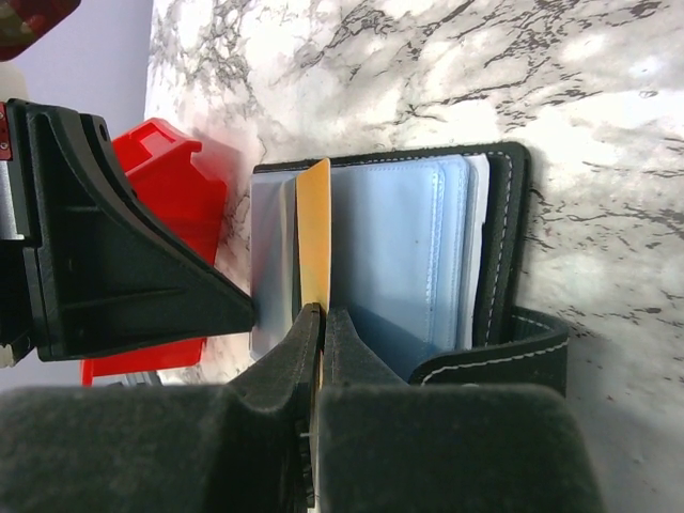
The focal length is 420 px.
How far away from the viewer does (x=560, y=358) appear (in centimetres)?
9.1

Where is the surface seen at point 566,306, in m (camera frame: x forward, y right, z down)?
(0.098, 0.052, 0.011)

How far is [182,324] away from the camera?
192 mm

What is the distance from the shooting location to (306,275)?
0.532ft

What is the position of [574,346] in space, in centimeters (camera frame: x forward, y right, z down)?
(9.6, 5.3, 2.0)

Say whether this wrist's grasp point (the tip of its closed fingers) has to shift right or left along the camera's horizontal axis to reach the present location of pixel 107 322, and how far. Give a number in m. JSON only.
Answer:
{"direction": "left", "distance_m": 0.098}

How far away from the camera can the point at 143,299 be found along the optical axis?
0.18 metres

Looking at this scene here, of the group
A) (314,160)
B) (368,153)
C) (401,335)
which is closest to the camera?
(401,335)

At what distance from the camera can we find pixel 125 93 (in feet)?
1.88

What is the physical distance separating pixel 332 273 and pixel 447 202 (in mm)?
60

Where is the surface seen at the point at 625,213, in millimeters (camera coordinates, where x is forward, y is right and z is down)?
(88, 60, -10)

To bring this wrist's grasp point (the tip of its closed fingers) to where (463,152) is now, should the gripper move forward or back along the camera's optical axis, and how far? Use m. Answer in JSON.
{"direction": "back", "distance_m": 0.029}

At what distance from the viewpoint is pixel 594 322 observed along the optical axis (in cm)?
9.3

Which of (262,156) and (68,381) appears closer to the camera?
(262,156)

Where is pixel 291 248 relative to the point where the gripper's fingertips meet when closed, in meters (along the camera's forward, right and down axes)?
(0.028, -0.017, -0.024)

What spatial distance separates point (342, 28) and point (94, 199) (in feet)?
0.40

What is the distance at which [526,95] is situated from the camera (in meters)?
0.11

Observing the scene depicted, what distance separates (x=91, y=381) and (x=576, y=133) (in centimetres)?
31.5

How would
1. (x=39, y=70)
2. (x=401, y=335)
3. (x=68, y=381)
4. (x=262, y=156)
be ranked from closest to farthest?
(x=401, y=335)
(x=262, y=156)
(x=39, y=70)
(x=68, y=381)

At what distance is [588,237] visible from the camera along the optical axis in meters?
0.10

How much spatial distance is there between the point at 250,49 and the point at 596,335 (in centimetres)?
25.0

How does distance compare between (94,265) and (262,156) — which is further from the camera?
(262,156)

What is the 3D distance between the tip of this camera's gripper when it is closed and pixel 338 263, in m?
0.02

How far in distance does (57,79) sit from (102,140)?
46.3cm

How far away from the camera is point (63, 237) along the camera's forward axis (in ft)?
0.54

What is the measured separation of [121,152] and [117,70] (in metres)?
0.31

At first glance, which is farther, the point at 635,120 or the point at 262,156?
the point at 262,156
